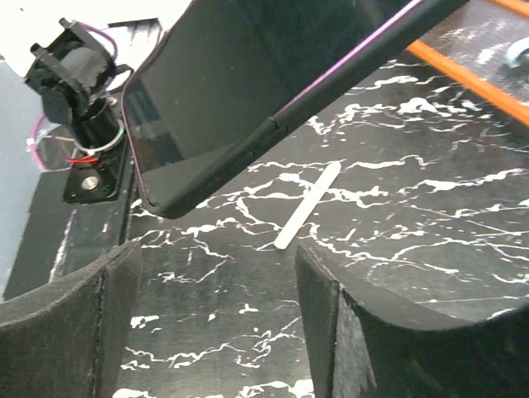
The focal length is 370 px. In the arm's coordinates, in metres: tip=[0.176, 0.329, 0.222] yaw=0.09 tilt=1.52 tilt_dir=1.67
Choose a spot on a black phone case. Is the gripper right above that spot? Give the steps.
Black phone case: pixel (427, 14)
Going straight down, the gripper lands at: (256, 371)
Gap right in the picture ≈ 0.066 m
Gap up in the picture ≈ 0.017 m
Picture right, in the arm's axes = (cos(yaw), sin(yaw)) = (cos(0.09), sin(0.09)) = (0.996, 0.090)
Picture up, in the arm's axes = (-sin(yaw), cos(yaw)) = (-0.090, 0.996)
Move = gap right × picture right + gap up × picture up = 0.066 × (0.996, 0.090) + 0.017 × (-0.090, 0.996) = (0.064, 0.023) m
Goal = tip + move = (0.176, 0.329) + (0.064, 0.023) = (0.240, 0.352) m
Length of the move = √(0.064² + 0.023²) = 0.068 m
Lined up (within 0.02 m)? 0.068 ≥ 0.02, so no
